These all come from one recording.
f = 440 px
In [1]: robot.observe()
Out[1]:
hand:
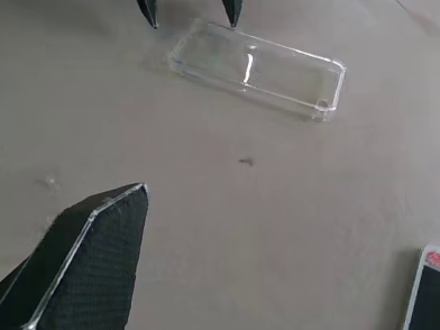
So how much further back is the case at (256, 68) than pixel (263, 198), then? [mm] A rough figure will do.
71 mm
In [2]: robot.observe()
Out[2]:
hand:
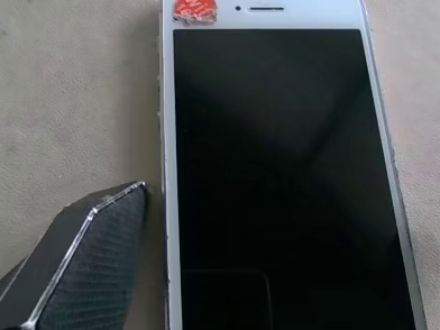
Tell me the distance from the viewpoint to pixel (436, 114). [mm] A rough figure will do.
127 mm
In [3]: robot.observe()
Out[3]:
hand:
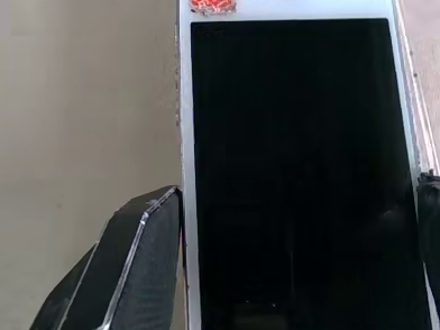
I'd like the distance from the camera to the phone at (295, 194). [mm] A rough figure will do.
97 mm
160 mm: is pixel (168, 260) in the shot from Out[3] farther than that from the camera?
Nope
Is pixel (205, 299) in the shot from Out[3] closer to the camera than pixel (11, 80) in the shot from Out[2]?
Yep
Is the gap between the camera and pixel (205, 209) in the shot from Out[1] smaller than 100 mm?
Nope
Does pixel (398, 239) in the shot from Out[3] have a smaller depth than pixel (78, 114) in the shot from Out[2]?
Yep
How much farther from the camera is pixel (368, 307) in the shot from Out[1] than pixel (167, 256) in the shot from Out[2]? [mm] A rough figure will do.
125 mm
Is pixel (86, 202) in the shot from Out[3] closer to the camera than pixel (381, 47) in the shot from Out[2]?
Yep
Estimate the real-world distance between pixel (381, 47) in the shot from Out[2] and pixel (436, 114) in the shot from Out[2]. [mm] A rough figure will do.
27 mm
